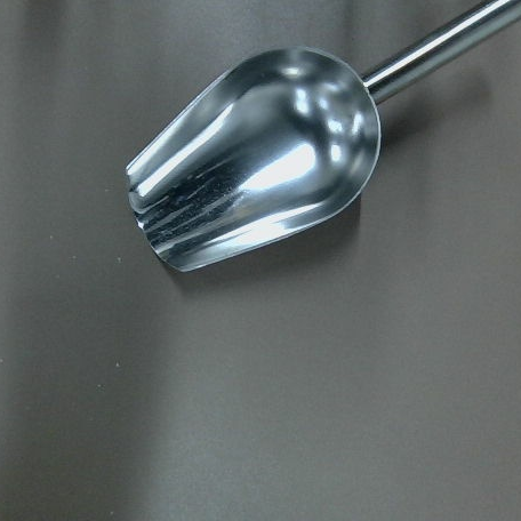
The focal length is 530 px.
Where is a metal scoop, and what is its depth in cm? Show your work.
Location: (271, 152)
Endpoints: (311, 50), (365, 184)
Size in the image = sqrt((365 - 311)^2 + (184 - 50)^2) = 144 px
Actual size: about 7.7 cm
Depth = focal length * actual size / size in the image = 530 * 7.7 / 144 = 28.3 cm
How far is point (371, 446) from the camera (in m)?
0.308
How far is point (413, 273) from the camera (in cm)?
31.3
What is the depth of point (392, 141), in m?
0.318
